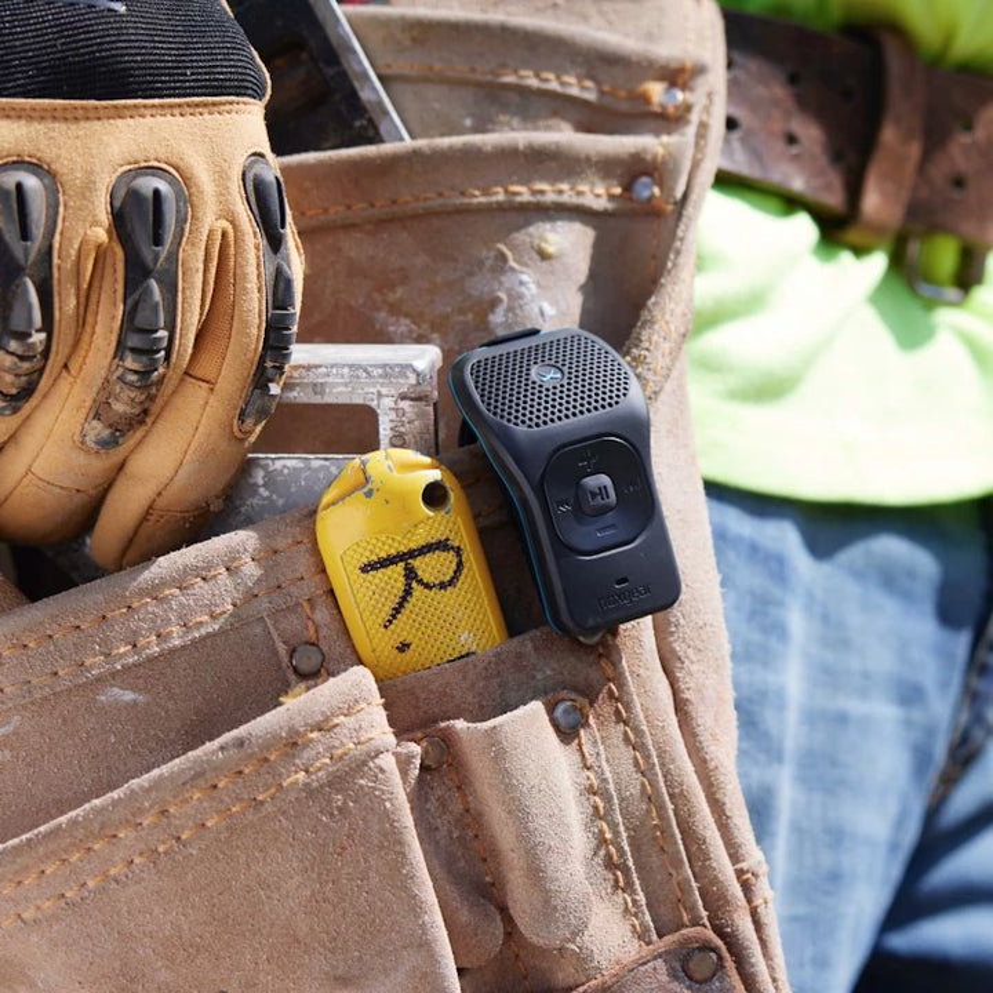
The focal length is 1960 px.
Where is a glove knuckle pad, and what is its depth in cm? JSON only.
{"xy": [142, 301], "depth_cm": 55.8}
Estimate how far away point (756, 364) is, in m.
0.752
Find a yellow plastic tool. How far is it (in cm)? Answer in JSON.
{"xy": [406, 564], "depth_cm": 60.6}
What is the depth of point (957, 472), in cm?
78.5
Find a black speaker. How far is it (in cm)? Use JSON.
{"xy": [573, 472], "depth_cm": 61.7}
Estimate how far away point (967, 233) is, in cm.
81.5
